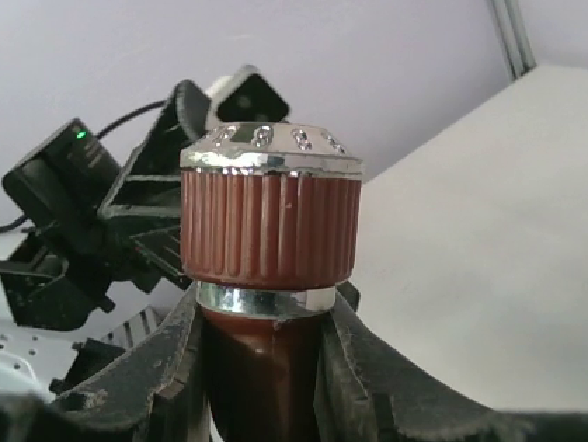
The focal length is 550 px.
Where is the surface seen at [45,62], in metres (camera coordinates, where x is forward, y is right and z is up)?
(0.684, -0.315, 0.201)

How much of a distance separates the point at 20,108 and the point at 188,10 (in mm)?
254

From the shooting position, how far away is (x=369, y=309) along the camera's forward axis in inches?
23.95

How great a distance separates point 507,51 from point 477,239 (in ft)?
1.51

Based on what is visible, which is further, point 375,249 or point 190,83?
point 375,249

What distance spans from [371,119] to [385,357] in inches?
32.22

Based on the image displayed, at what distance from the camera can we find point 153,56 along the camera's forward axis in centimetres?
73.1

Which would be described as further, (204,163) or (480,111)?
(480,111)

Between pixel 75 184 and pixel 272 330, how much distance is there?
0.28 m

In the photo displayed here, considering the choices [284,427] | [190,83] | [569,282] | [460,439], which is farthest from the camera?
[569,282]

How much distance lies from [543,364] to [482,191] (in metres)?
0.28

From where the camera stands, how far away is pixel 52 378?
0.47m

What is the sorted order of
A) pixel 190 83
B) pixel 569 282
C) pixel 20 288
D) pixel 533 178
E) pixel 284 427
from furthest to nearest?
1. pixel 533 178
2. pixel 569 282
3. pixel 20 288
4. pixel 190 83
5. pixel 284 427

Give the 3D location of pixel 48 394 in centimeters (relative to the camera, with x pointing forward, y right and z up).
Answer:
(46.4, -21.4, -15.2)

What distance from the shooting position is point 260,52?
0.78m

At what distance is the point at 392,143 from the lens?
36.00 inches

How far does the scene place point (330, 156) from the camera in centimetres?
10.9

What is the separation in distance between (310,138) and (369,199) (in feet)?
2.27

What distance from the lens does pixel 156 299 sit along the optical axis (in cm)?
84.8

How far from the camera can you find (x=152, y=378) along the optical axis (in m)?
0.08

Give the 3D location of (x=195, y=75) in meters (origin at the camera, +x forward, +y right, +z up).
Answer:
(0.759, -0.137, 0.202)

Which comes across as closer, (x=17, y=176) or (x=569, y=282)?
(x=17, y=176)

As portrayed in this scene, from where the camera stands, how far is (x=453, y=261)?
1.999ft
